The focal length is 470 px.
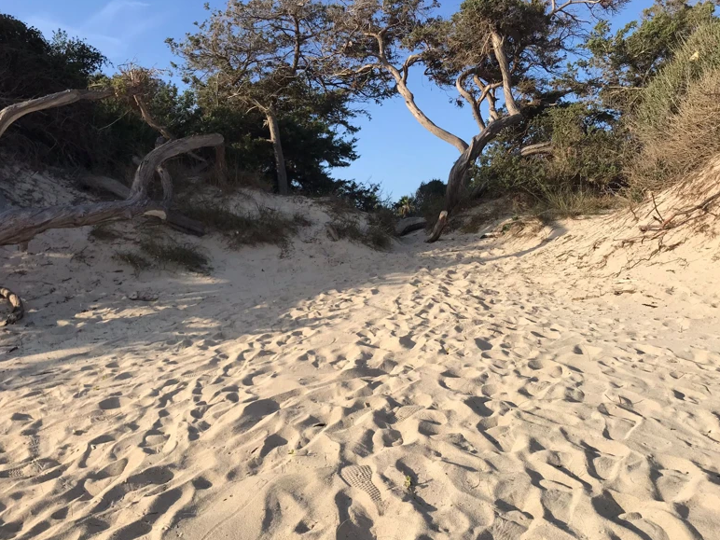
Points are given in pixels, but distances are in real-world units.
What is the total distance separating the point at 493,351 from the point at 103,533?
3.30m

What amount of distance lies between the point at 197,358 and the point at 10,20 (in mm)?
8369

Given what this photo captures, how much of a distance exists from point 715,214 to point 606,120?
506cm

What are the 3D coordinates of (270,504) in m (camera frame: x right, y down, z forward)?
(-0.44, 1.14, 2.32)

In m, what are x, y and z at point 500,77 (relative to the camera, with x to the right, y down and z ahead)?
(3.70, -5.06, 12.42)

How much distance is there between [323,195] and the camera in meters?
12.1

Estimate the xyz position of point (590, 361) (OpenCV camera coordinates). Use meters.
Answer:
(1.97, 0.78, 4.02)

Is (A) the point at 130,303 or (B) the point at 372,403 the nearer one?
(B) the point at 372,403

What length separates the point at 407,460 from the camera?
2644 mm

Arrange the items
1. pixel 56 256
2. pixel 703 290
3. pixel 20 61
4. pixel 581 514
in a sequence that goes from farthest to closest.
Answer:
pixel 20 61 → pixel 56 256 → pixel 703 290 → pixel 581 514

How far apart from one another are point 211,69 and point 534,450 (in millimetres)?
11514

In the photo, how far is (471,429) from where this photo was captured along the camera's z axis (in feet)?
9.70

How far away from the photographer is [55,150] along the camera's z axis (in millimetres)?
9335

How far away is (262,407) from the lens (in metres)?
3.38

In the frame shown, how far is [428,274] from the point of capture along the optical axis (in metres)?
7.94

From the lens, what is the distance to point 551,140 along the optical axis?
35.9 ft

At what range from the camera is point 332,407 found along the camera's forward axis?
3337 mm

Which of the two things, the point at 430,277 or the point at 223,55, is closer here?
the point at 430,277

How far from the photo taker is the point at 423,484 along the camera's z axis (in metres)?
2.43

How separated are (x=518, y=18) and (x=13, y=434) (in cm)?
1211

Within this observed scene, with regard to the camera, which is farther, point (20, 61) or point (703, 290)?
point (20, 61)

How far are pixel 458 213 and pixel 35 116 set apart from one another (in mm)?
9015

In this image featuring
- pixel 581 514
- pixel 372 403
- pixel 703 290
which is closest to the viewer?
pixel 581 514
